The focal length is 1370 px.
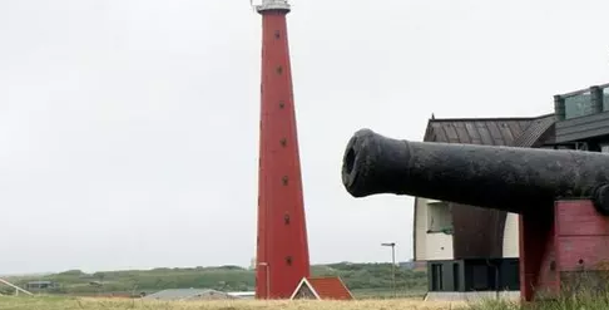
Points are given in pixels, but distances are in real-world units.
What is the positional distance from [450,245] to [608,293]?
1629 inches

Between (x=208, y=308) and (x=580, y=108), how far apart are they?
17339 mm

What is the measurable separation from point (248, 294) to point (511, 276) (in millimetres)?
27705

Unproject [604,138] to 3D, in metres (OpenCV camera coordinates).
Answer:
(8.21, -0.44, 38.40)

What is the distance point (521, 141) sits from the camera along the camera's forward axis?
1867 inches

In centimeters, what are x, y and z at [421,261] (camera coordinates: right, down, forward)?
(462, 422, 5478)

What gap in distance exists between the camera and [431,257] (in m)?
52.9

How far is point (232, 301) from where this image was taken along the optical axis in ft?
94.2

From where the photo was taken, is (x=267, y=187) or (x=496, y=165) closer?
(x=496, y=165)

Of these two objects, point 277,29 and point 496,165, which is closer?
point 496,165

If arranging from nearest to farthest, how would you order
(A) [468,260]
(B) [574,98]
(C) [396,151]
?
1. (C) [396,151]
2. (B) [574,98]
3. (A) [468,260]

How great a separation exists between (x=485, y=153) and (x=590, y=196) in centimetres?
99

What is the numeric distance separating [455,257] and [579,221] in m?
35.6

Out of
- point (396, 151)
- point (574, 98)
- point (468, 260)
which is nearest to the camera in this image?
point (396, 151)

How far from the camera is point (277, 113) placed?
175ft

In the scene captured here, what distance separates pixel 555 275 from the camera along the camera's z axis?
11847mm

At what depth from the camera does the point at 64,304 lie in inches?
1182

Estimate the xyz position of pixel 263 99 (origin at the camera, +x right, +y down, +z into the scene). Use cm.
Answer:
(-159, -215, 5355)

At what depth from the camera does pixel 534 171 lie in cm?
1183

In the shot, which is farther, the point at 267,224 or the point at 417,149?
the point at 267,224

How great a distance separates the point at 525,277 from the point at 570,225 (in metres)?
0.99

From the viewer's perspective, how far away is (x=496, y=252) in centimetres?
4602

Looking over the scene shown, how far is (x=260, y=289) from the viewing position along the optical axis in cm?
5379
